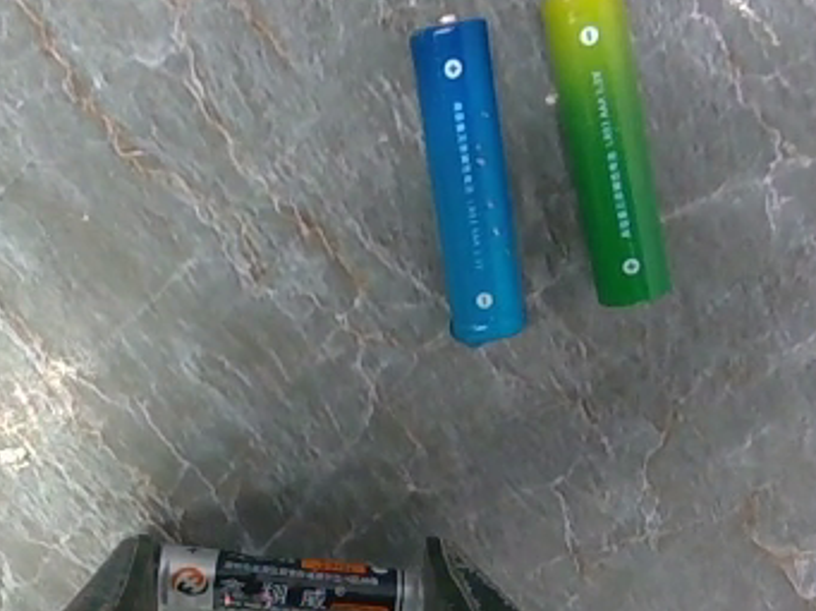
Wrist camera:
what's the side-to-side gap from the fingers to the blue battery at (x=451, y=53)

right by 2 cm

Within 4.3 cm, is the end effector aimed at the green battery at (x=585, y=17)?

no

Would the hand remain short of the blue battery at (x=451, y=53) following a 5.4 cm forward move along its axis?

no

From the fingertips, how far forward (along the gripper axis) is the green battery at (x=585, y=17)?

3 cm

